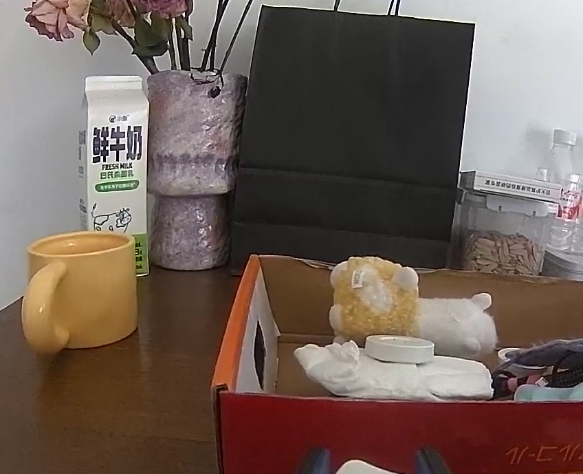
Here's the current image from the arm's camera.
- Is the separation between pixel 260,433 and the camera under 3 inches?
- no
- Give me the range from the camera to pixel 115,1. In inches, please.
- ~23.1 inches
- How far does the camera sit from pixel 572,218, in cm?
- ~61.6 centimetres
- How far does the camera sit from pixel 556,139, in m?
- ~0.628 metres
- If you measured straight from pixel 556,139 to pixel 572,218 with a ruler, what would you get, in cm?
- ~11.1 centimetres
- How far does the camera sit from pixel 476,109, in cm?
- ~65.7 centimetres
